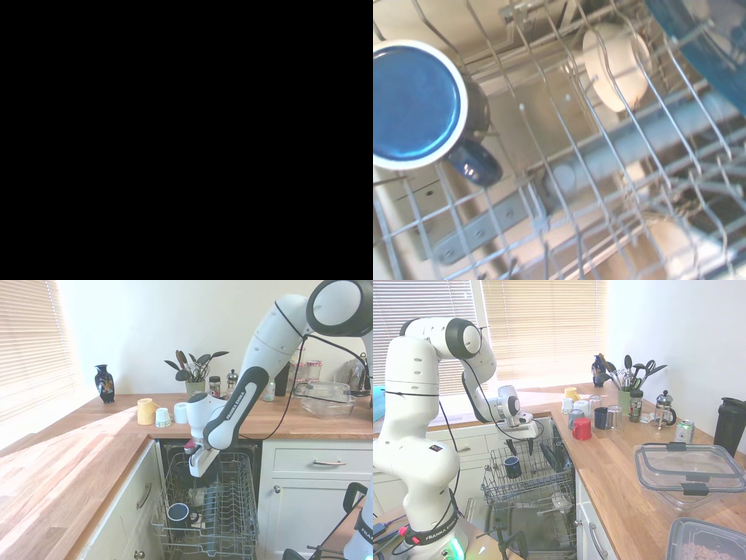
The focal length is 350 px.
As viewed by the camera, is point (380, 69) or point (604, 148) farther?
point (604, 148)

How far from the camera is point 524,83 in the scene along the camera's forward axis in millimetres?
631

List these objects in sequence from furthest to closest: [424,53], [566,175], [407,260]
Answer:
[407,260]
[566,175]
[424,53]

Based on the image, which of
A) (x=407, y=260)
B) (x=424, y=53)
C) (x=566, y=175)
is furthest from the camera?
(x=407, y=260)

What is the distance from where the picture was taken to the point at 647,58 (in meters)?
0.606

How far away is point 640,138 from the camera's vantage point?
345mm

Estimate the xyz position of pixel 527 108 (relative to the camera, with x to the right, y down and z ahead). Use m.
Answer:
(-0.068, -0.061, 0.633)

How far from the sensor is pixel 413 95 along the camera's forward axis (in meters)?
0.235

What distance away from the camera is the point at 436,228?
0.542 meters

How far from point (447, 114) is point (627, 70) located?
389mm

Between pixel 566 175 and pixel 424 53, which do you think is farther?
pixel 566 175

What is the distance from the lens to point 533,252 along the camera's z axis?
2.031 ft

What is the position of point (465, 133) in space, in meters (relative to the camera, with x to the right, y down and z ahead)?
(-0.069, -0.006, 0.244)

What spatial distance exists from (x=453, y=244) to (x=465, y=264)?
0.769 ft

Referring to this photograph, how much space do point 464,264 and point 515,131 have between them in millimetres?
236

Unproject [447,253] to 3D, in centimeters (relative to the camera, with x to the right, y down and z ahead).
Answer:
(-11.9, 11.3, 36.0)

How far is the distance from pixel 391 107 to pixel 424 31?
353 mm

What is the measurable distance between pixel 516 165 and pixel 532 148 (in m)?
0.042

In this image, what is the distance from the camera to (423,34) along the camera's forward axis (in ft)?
1.786

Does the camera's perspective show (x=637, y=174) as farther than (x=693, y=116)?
Yes

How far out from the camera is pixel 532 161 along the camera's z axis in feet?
2.063

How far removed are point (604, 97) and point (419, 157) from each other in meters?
0.400

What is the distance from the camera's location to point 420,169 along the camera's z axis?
54.4cm
